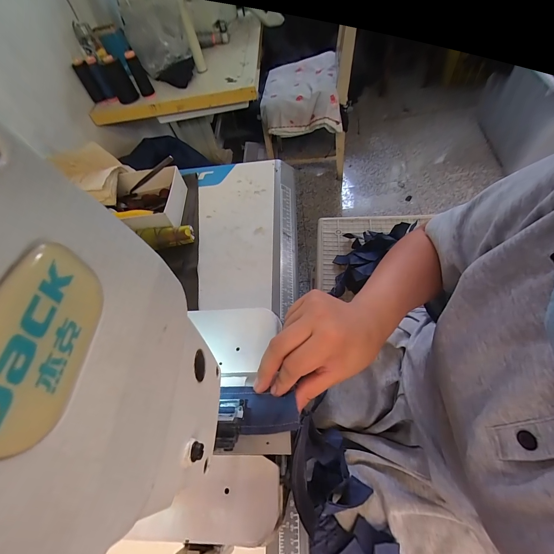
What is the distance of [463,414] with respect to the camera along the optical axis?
0.272m

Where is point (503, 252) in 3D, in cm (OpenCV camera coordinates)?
(19.2, -2.1, 23.0)

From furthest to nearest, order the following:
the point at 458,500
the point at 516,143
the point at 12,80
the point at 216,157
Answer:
the point at 516,143
the point at 216,157
the point at 12,80
the point at 458,500

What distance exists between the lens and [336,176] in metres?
1.649

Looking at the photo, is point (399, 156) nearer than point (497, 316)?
No

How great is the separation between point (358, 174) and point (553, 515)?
1.665 m

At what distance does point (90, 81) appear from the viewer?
0.795 m

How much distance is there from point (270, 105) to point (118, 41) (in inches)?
26.04

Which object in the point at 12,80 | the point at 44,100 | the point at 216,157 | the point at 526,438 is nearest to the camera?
the point at 526,438

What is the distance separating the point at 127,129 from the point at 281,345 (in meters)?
1.114

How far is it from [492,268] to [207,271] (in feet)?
1.244

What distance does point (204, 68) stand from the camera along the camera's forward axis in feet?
2.772

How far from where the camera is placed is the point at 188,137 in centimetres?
115.7

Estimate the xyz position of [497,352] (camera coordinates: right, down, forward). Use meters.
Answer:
(0.194, 0.066, 0.238)

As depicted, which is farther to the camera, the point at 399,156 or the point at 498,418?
the point at 399,156

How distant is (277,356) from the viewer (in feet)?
0.736

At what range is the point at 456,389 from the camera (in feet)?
0.921

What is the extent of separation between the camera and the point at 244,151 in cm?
177.7

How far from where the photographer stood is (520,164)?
125.2cm

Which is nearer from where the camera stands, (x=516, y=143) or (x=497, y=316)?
(x=497, y=316)

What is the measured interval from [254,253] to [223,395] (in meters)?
0.274

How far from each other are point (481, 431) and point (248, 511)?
0.209 metres

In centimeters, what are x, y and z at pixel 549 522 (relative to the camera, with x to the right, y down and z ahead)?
(19.0, 17.0, 18.8)
